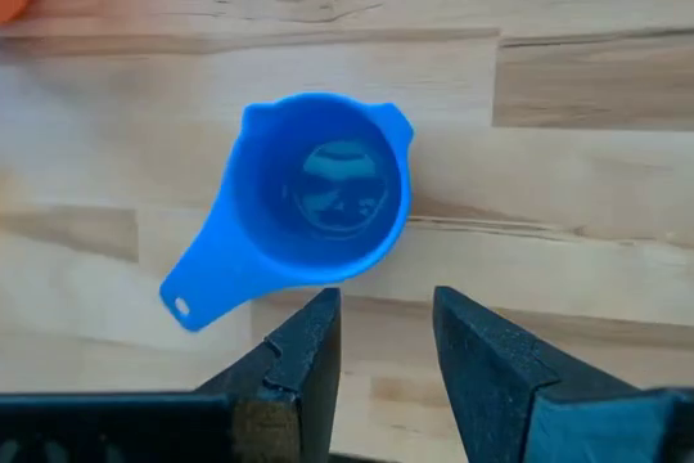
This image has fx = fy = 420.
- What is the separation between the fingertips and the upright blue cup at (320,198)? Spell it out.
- eleven centimetres
